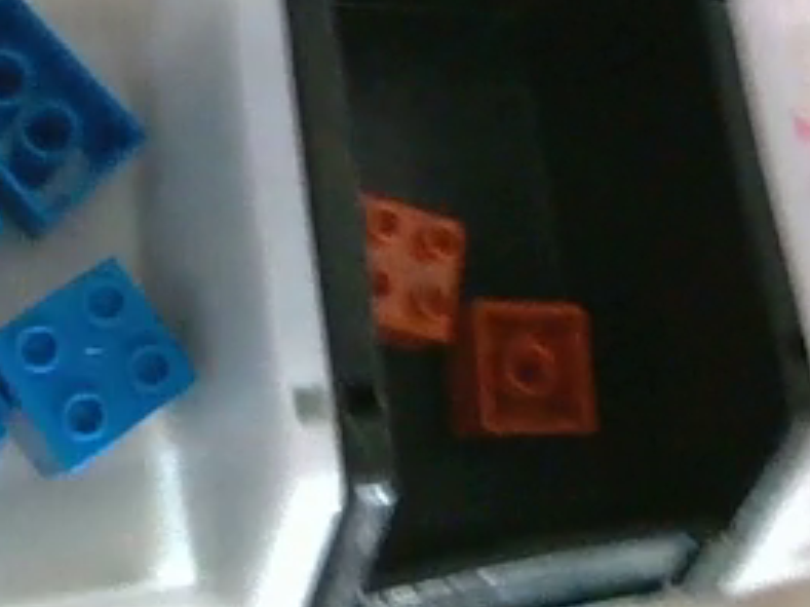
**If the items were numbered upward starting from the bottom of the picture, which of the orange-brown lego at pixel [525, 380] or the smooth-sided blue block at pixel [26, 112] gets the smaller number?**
the orange-brown lego

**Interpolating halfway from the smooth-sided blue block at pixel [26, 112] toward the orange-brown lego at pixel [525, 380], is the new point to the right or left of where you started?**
right

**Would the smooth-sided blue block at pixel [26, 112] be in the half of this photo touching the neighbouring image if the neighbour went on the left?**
yes

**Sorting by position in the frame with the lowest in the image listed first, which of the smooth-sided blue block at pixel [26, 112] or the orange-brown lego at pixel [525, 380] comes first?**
the orange-brown lego

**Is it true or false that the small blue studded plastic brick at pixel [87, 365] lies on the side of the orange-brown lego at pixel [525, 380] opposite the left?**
false

